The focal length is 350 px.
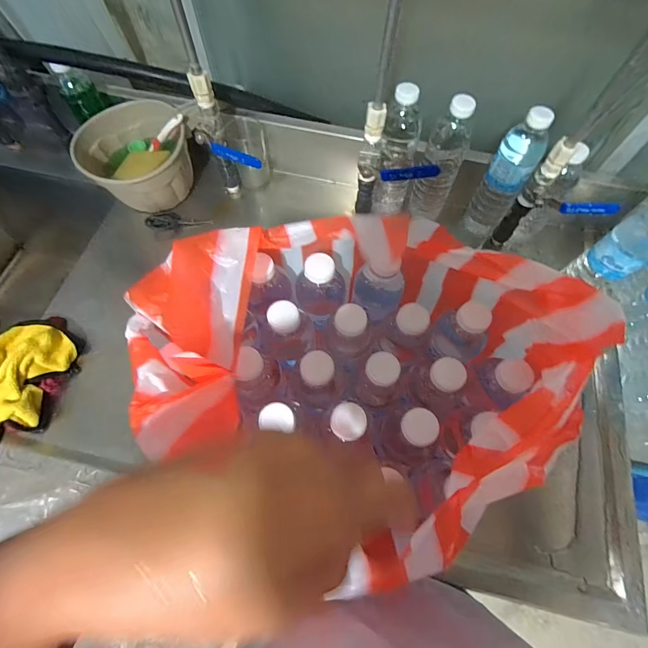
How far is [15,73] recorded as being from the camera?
0.55 metres

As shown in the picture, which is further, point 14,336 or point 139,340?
point 14,336

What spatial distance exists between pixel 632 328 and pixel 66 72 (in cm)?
98.6

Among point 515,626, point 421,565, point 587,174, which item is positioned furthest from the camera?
point 515,626

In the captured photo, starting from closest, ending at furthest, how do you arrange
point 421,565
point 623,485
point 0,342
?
point 421,565 → point 623,485 → point 0,342

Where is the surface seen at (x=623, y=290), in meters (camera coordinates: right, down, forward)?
(0.505, -0.055, 0.570)

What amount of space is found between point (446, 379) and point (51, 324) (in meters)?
0.57

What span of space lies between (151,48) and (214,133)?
0.30 m

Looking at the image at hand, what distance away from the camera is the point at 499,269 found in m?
0.30

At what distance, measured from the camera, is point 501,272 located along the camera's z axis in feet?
0.97

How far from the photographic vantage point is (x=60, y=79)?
0.57 meters

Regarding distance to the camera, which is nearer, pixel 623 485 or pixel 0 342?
pixel 623 485

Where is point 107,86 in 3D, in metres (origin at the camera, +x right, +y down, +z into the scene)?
(-0.367, -0.402, 0.610)

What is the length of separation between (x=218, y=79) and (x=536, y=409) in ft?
2.40

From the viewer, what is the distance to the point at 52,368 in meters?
0.51

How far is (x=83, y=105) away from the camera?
23.88 inches

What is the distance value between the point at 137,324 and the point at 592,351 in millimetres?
350

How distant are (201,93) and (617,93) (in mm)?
610

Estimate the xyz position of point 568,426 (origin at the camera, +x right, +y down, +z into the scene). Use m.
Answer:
(0.184, 0.078, 0.253)

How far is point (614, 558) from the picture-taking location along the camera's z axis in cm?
41.1

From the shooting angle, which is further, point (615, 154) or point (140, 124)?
point (140, 124)

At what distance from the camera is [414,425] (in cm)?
29.8

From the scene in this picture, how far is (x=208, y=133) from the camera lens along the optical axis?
1.764 feet
